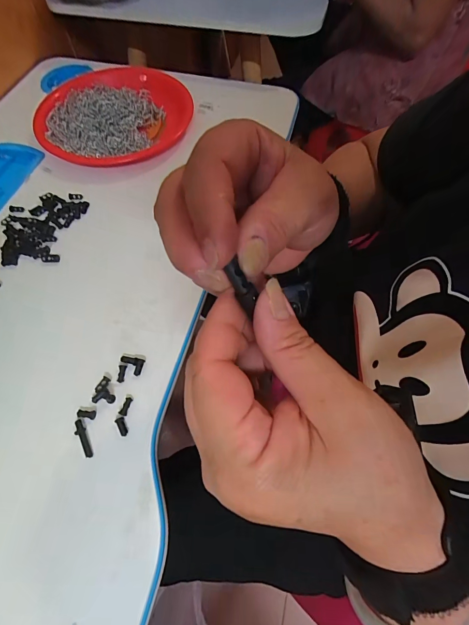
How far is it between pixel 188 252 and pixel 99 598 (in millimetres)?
274

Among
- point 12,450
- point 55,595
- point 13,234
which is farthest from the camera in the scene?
point 13,234

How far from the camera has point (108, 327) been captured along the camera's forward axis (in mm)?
346

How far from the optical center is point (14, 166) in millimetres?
497

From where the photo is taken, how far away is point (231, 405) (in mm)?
112

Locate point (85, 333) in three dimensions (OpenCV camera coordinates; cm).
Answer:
(-15.7, 2.2, 34.4)

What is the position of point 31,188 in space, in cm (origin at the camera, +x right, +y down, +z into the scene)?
(-27.4, -16.8, 44.1)

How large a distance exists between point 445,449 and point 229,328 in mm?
177

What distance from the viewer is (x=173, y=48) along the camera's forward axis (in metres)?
0.660

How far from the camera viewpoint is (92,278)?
373mm

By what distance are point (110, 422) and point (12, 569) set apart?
0.125 m

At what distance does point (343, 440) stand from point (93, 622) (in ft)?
0.851

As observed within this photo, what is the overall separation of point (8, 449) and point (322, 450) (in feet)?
0.998

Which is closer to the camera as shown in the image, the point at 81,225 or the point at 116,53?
the point at 81,225

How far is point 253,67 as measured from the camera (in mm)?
706

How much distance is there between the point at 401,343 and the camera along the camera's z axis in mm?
255

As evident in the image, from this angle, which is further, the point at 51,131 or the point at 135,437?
the point at 51,131

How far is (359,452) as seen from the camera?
0.365ft

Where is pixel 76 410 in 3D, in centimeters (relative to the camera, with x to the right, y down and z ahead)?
(-14.6, 9.0, 30.1)

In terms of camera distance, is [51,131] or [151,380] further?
[51,131]

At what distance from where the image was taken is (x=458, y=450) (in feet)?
0.661

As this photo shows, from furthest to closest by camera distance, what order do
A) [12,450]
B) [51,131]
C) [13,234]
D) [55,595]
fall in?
[51,131] → [13,234] → [12,450] → [55,595]

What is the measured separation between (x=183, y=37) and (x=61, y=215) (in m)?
0.445
